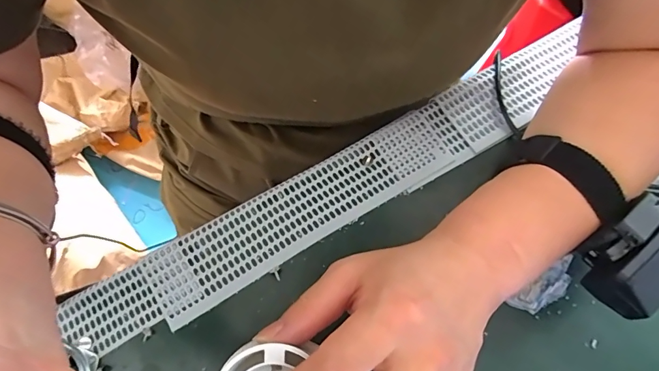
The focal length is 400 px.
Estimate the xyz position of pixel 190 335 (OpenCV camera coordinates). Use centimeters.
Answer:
(-9.0, 9.7, 25.3)

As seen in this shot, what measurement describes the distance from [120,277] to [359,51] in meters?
0.210

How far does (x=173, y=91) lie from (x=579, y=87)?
300mm

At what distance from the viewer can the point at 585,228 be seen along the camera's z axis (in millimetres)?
223

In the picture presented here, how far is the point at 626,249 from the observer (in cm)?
21.0

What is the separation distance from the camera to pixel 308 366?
153 millimetres

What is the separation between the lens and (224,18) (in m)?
0.191

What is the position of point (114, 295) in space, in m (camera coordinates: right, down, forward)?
(-0.143, 0.073, 0.261)

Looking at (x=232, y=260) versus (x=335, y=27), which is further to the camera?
(x=232, y=260)

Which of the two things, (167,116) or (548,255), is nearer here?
(548,255)

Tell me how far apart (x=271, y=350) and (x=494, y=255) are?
4.67 inches

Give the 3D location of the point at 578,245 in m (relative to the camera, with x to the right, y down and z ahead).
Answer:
(0.136, 0.033, 0.226)

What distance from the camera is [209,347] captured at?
25.0 cm

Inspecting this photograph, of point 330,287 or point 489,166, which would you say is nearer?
point 330,287

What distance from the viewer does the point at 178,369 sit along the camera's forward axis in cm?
24.4

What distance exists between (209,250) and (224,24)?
14.9cm

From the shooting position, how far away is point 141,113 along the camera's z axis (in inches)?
42.25

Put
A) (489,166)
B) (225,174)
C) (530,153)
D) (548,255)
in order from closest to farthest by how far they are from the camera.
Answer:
1. (548,255)
2. (530,153)
3. (489,166)
4. (225,174)

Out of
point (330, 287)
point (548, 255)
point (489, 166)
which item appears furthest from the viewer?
point (489, 166)

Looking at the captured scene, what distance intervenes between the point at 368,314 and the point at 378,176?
14.8cm

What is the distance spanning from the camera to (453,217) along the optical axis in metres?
0.230

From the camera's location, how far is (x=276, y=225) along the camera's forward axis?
0.281m

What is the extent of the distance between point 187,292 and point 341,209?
4.66 inches
